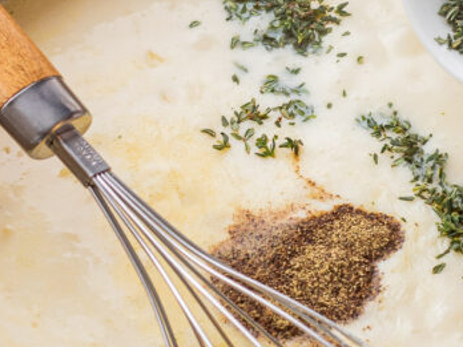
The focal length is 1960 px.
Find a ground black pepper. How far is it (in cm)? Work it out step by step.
Pixel: (313, 259)
Endpoints: (218, 258), (397, 249)
Size in the image = √((397 − 218)² + (258 − 249)²) = 179 px
True size ≈ 5.3 cm
Depth = focal length × true size ÷ size in the image = 1960 × 5.3 ÷ 179 = 58.0 cm
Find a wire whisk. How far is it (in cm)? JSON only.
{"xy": [238, 329], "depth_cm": 55.2}
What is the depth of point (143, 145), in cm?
61.9
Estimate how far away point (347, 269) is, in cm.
58.0
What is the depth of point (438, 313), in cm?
57.7
